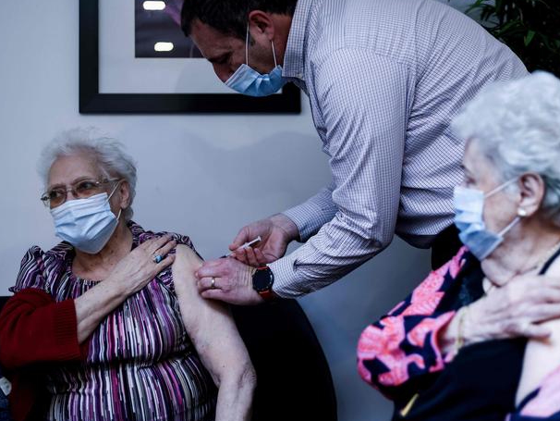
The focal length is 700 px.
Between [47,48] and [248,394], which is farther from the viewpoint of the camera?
[47,48]

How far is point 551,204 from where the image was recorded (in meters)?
1.21

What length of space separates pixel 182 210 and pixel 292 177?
0.44 m

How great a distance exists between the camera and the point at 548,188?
47.6 inches

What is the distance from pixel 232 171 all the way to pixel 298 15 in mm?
960

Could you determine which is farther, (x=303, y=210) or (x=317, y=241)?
(x=303, y=210)

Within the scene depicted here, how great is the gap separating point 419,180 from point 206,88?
112 centimetres

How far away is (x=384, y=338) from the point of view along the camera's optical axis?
1345 mm

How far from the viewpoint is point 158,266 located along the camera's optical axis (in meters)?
1.99

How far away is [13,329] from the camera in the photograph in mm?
1883

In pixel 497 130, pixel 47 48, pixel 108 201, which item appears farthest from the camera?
pixel 47 48

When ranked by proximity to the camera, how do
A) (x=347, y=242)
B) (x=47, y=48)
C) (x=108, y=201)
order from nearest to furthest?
(x=347, y=242) → (x=108, y=201) → (x=47, y=48)

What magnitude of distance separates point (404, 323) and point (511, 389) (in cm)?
23

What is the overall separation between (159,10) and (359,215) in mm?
1338

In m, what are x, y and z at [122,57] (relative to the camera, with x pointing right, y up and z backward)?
(-0.58, 0.56, -2.58)

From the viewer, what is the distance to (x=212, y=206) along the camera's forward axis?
2.67m

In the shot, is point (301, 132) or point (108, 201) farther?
point (301, 132)

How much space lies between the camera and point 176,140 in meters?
2.63

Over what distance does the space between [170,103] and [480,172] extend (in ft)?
5.14

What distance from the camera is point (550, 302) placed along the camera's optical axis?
114 centimetres

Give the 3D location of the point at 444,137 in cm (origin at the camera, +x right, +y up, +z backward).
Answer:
(41, 18, -175)

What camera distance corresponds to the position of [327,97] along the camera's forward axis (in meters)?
1.67

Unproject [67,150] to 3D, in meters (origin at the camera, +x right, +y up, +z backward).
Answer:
(-0.63, 0.18, -2.09)
